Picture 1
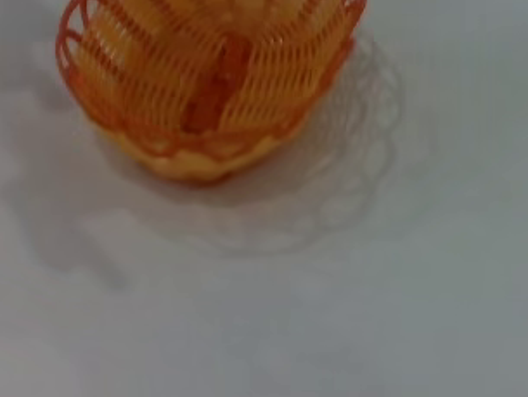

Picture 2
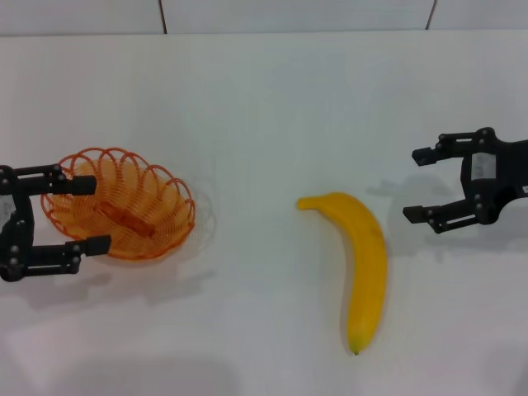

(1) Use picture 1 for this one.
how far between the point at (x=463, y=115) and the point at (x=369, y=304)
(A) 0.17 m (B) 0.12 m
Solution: B
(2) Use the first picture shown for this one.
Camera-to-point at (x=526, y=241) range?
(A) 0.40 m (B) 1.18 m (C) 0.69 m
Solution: A
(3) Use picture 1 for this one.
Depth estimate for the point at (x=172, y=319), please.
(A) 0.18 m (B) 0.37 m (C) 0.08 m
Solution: B
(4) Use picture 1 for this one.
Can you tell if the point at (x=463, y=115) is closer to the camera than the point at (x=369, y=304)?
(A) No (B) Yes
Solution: A
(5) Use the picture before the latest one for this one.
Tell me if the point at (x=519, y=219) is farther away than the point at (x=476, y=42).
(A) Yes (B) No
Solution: B
